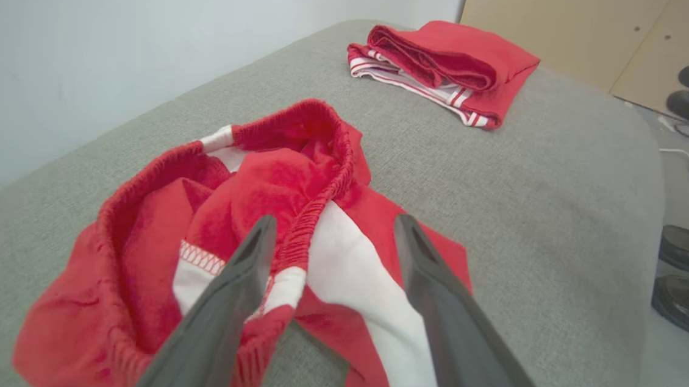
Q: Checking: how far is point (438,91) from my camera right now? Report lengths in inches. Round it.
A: 13 inches
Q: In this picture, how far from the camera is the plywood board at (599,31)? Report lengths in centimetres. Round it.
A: 89 centimetres
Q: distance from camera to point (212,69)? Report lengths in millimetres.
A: 510 millimetres
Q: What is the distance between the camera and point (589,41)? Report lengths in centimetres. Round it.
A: 92 centimetres
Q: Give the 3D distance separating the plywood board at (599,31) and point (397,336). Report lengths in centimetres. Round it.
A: 119 centimetres
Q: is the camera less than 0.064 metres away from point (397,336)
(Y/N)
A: N
